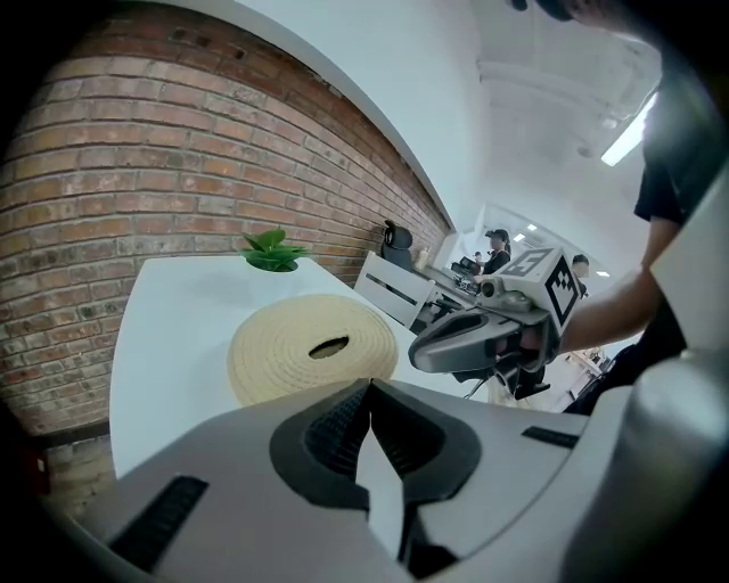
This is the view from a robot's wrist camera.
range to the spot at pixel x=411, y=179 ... 1102 millimetres.
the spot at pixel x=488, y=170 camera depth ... 2073 millimetres.
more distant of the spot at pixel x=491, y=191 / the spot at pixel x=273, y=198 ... The spot at pixel x=491, y=191.
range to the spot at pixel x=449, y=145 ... 974 millimetres.
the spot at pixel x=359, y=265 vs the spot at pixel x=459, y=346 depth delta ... 1024 millimetres.
